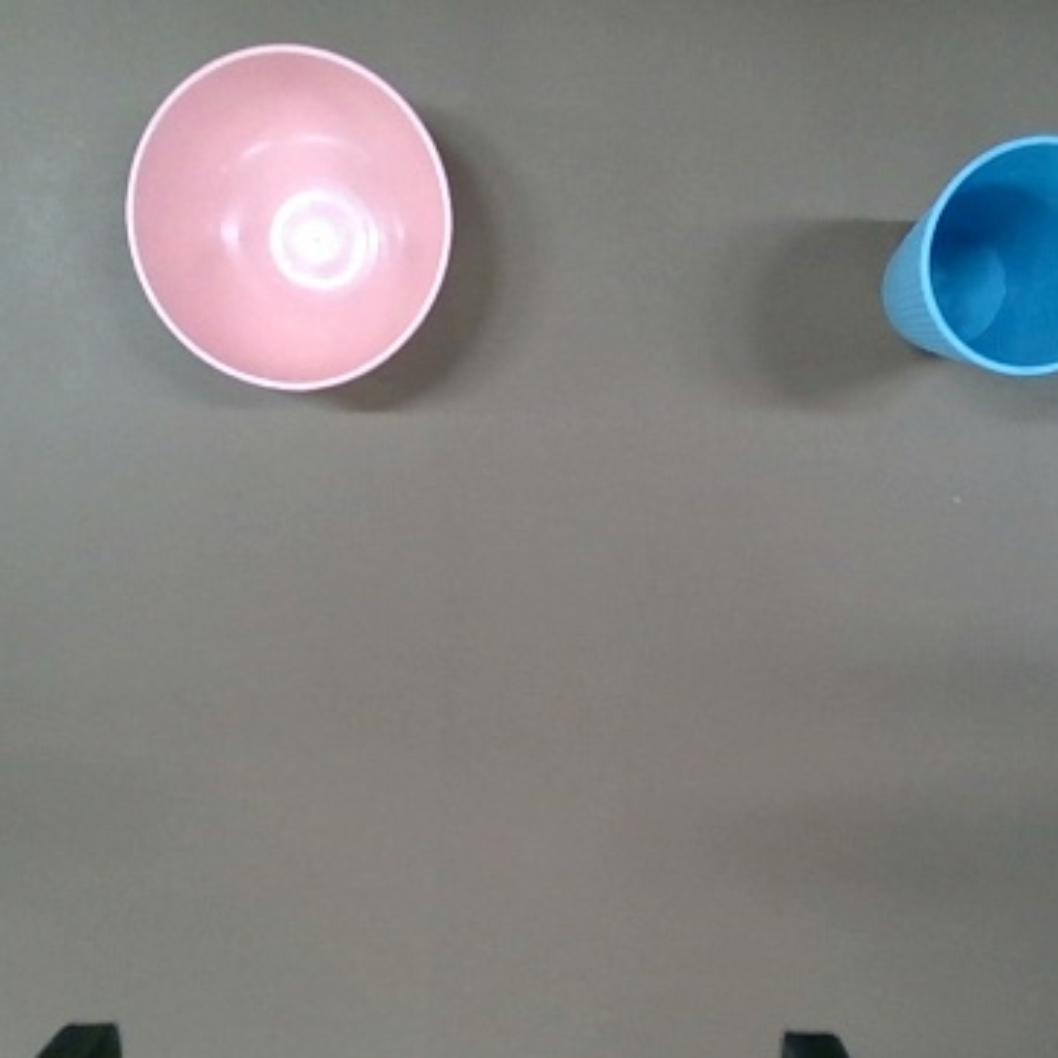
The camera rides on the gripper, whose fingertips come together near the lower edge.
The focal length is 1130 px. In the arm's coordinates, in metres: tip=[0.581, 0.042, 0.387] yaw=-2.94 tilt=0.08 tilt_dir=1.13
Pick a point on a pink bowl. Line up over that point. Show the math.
Pink bowl: at (286, 213)
Spot straight below the gripper: (543, 627)
Error right in the image ~ -0.112 m
Error up in the image ~ 0.190 m
Image right, in the arm's axes = (cos(yaw), sin(yaw)) = (cos(-2.94), sin(-2.94)) = (-0.980, -0.200)
Image up, in the arm's axes = (-sin(yaw), cos(yaw)) = (0.200, -0.980)
Move = error right * image right + error up * image up = -0.112 * (-0.980, -0.200) + 0.190 * (0.200, -0.980) = (0.148, -0.164) m
Target = tip + move = (0.581, 0.042) + (0.148, -0.164) = (0.729, -0.122) m
Distance to move = sqrt(0.148**2 + (-0.164)**2) = 0.221 m
Already lined up (within 0.02 m)? 0.221 >= 0.02, so no
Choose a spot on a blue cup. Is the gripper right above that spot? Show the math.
Blue cup: at (1024, 257)
Spot straight below the gripper: (543, 627)
Error right in the image ~ 0.208 m
Error up in the image ~ 0.166 m
Image right, in the arm's axes = (cos(yaw), sin(yaw)) = (cos(-2.94), sin(-2.94)) = (-0.980, -0.200)
Image up, in the arm's axes = (-sin(yaw), cos(yaw)) = (0.200, -0.980)
Move = error right * image right + error up * image up = 0.208 * (-0.980, -0.200) + 0.166 * (0.200, -0.980) = (-0.171, -0.204) m
Target = tip + move = (0.581, 0.042) + (-0.171, -0.204) = (0.410, -0.162) m
Distance to move = sqrt((-0.171)**2 + (-0.204)**2) = 0.266 m
Lined up (within 0.02 m)? 0.266 >= 0.02, so no
